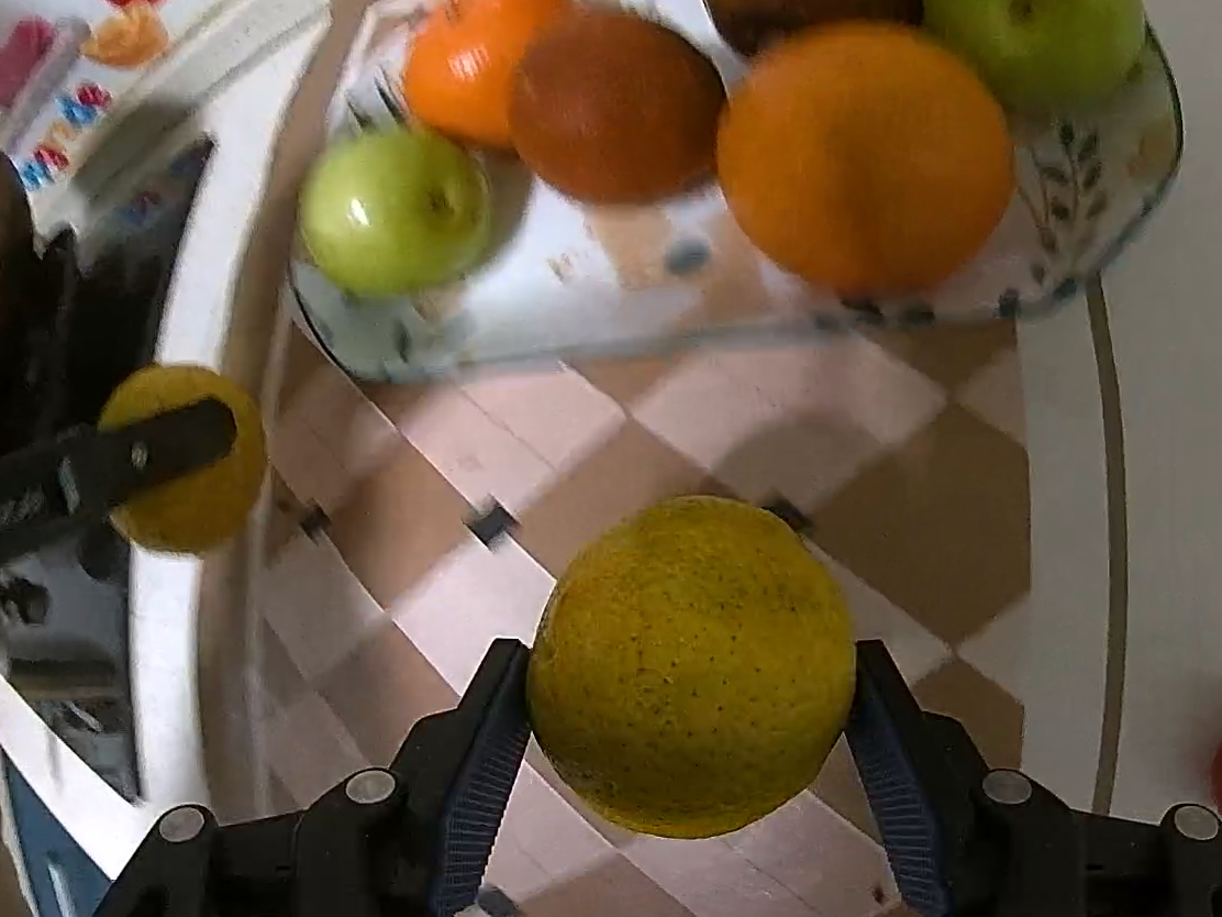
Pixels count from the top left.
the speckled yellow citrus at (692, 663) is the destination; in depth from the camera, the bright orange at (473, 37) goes closer
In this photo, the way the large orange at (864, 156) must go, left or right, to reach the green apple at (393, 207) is left.
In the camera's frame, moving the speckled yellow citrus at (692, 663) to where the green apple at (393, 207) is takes 7.8 cm left, 9.8 cm up and 6.6 cm forward.
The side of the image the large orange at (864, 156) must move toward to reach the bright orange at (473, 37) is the left.
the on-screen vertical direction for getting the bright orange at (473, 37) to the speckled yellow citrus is down
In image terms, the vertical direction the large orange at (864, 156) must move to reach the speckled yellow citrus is down.
